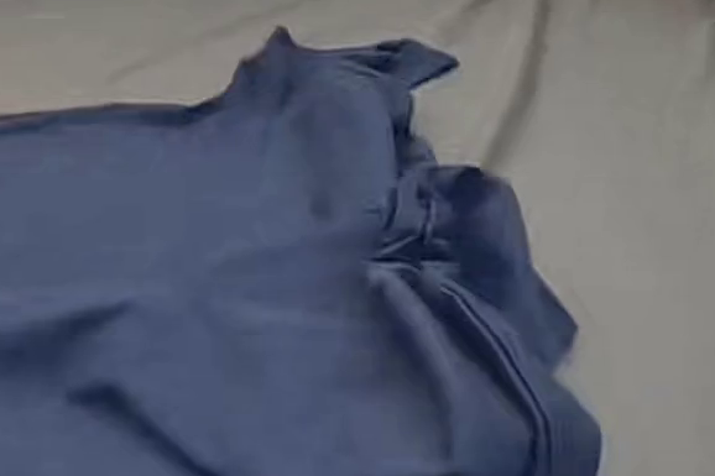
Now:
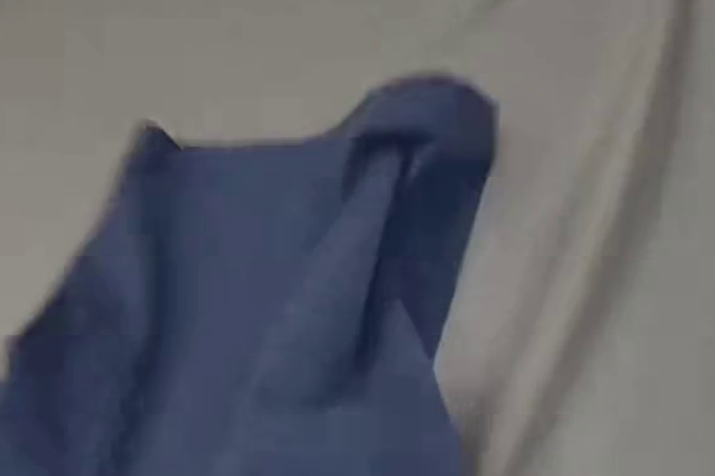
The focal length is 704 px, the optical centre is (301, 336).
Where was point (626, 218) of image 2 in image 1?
[508, 120]
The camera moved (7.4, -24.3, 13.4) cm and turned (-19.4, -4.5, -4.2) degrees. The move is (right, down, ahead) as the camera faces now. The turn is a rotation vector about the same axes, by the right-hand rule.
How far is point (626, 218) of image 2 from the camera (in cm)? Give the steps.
Same point in image 1: (508, 120)
Lens distortion: too large to triangulate
Depth by eye ≈ 25.0 cm
